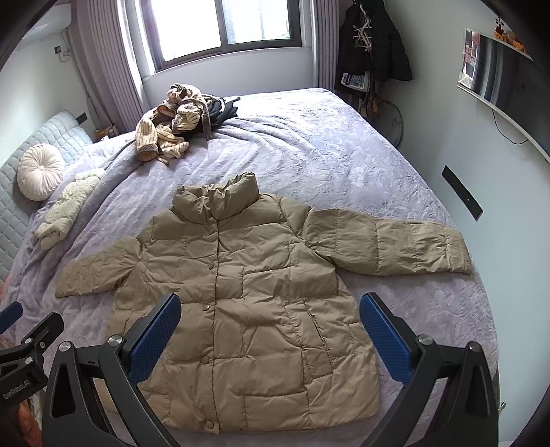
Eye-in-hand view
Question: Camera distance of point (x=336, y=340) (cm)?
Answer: 31.9 centimetres

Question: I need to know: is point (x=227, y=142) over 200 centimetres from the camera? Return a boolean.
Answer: false

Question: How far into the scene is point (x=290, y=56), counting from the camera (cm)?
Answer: 135.3 centimetres

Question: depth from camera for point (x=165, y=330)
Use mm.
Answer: 89 millimetres

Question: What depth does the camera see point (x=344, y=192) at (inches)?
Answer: 23.1 inches

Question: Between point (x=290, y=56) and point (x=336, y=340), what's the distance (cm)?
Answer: 202.6 centimetres

